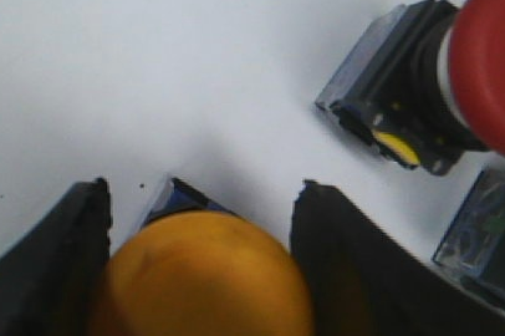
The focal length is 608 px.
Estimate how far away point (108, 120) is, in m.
0.173
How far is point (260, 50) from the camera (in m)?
0.181
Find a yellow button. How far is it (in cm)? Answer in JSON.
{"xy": [202, 314], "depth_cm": 9.6}
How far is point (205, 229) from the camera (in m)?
0.103
